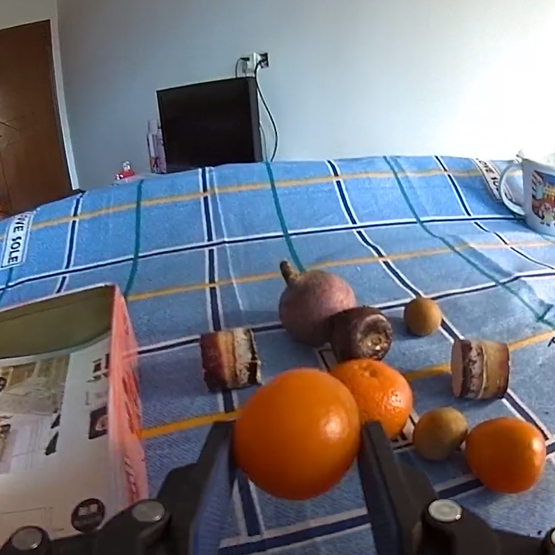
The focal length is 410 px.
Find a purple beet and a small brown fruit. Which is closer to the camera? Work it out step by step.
Purple beet: at (313, 294), depth ≈ 24.8 cm
Small brown fruit: at (441, 428), depth ≈ 17.9 cm
Compare the depths: 17.9 < 24.8
Answer: small brown fruit
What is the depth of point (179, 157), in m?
1.970
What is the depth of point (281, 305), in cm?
26.0
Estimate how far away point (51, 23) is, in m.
2.792
